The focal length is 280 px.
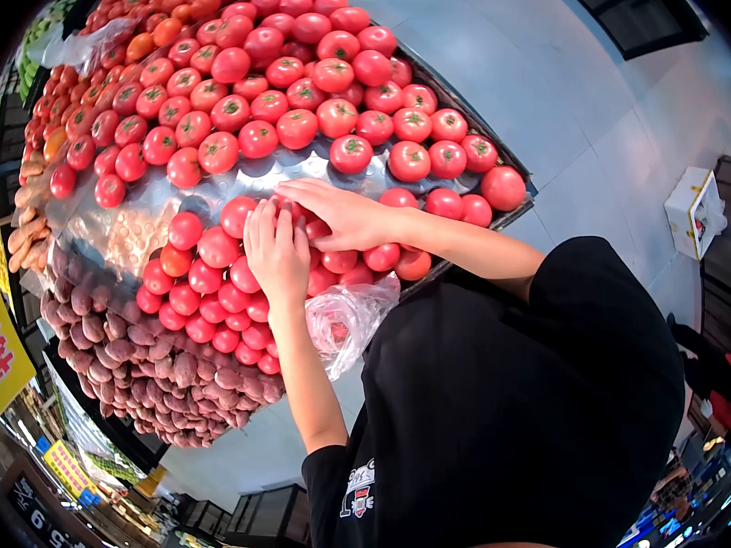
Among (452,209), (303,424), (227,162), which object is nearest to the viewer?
(227,162)

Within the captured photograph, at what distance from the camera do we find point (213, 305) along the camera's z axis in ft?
1.639

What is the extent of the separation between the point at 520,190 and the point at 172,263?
0.658 meters

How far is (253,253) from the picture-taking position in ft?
1.217

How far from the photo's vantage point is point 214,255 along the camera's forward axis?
1.376 feet

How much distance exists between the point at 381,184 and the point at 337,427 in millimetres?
429

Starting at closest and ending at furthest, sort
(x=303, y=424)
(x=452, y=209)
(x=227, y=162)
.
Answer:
1. (x=227, y=162)
2. (x=303, y=424)
3. (x=452, y=209)

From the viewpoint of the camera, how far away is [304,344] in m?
0.410

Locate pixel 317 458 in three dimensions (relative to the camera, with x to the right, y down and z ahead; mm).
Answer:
(-74, 279, 357)

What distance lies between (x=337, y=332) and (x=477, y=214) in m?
0.378

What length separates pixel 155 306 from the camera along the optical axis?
0.462 m

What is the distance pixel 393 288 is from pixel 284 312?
24.1 cm

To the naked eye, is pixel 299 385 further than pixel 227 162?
Yes

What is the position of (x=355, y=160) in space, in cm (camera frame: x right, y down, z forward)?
(-1.6, -17.9, 42.1)

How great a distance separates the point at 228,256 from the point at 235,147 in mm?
181

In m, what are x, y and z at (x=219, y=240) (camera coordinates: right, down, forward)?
(-0.239, -0.057, 0.414)

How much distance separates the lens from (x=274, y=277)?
0.367m

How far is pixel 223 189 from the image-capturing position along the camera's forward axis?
41.4 cm

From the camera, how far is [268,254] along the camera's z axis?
356mm

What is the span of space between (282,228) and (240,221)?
9.3cm

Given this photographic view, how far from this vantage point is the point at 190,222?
400mm

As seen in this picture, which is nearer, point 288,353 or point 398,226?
point 398,226

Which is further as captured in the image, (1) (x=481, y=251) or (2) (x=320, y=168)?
(2) (x=320, y=168)
